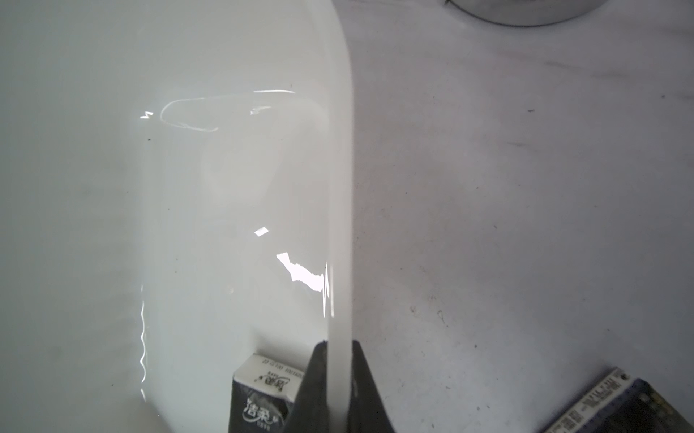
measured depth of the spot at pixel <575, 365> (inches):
6
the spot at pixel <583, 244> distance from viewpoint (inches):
6
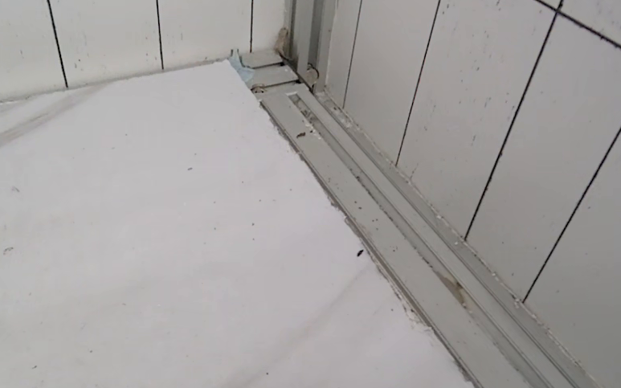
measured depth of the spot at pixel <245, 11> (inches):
17
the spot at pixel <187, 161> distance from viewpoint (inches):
13
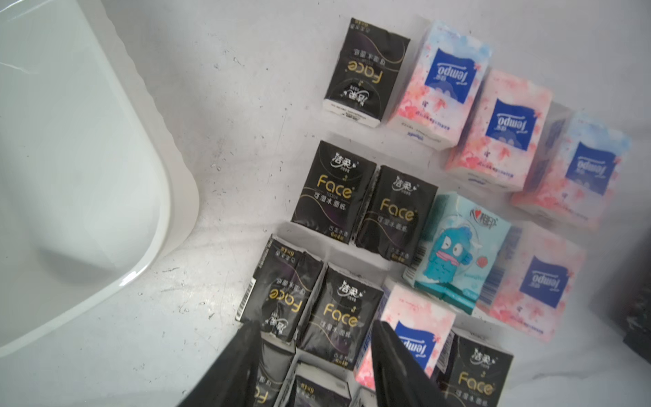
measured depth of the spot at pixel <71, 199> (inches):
7
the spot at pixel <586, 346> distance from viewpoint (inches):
8
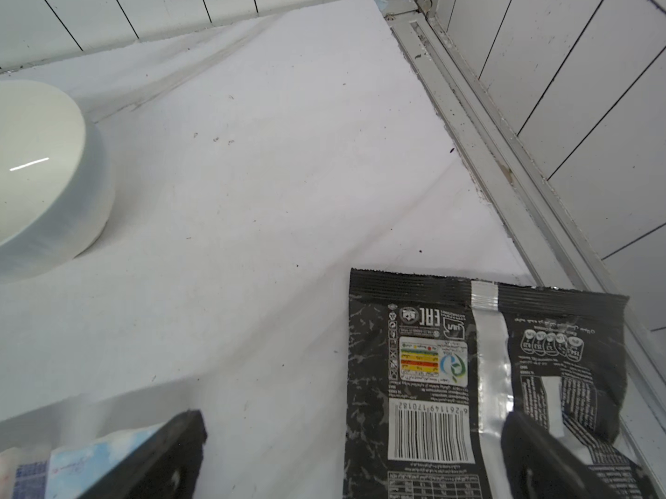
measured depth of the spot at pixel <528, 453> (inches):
3
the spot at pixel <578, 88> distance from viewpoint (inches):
9
